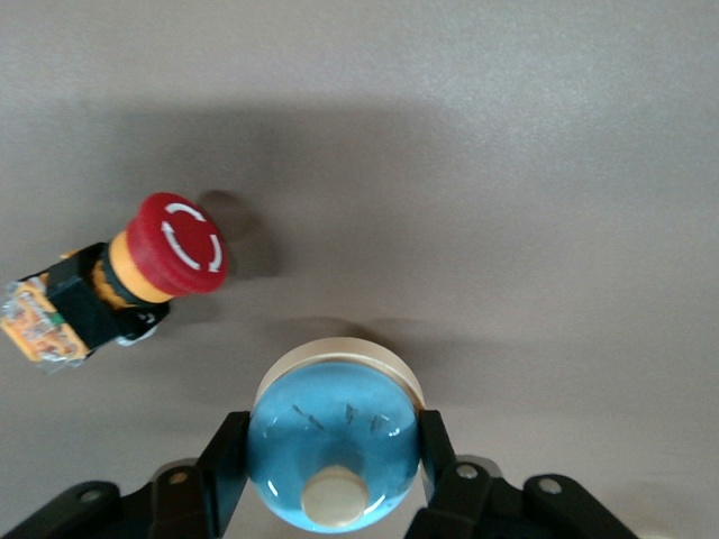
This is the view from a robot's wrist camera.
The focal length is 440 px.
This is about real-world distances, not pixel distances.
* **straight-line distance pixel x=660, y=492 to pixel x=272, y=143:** 9in
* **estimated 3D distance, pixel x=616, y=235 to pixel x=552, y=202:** 1in
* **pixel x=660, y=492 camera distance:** 8in
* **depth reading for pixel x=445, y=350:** 7in
